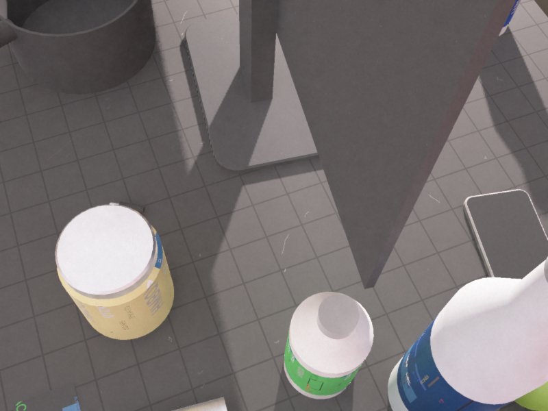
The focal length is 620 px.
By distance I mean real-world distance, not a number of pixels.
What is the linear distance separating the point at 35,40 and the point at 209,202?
241 millimetres

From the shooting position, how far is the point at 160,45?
2.460ft

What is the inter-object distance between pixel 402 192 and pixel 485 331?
96 millimetres

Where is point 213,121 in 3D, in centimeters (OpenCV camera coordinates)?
(-6.7, -9.2, 68.7)

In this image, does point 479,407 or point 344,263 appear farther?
point 344,263

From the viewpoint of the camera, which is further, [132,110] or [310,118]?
[132,110]

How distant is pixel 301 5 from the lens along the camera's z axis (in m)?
0.505

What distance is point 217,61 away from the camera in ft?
2.389

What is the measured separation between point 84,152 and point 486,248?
43.2 centimetres

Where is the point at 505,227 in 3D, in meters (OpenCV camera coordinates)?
(0.237, 0.023, 0.640)

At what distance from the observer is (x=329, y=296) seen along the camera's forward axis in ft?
1.509

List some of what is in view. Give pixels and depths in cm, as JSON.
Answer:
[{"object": "bottle", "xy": [327, 344], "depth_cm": 46.5}, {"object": "jar", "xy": [115, 270], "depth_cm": 48.6}, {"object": "phone", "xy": [507, 233], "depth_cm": 63.7}, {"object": "monitor", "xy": [350, 94], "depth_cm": 42.8}]

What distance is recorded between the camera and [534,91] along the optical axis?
738mm

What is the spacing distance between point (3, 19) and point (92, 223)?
27.3 centimetres

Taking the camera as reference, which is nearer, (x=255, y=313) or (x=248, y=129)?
(x=255, y=313)

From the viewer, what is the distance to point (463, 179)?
2.218ft

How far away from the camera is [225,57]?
0.732m

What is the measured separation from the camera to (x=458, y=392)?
1.375 feet
